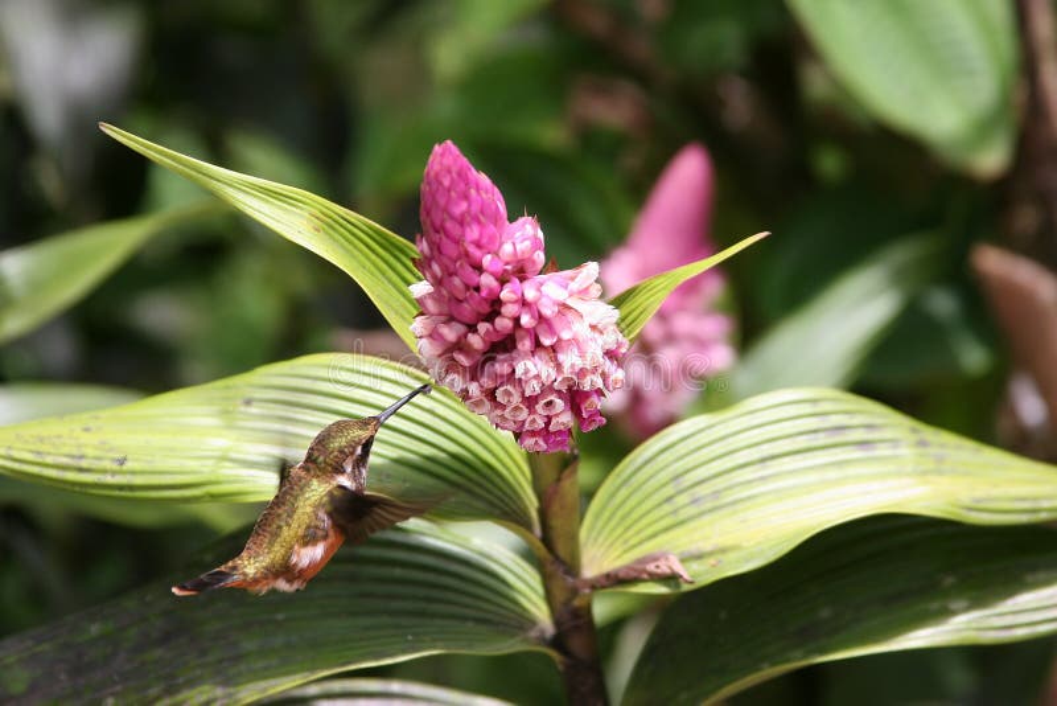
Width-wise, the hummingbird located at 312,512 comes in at 0.020 meters.
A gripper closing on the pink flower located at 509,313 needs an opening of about 0.045 meters.
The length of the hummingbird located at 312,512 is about 0.075 meters.
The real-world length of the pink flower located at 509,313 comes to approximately 0.070 meters.
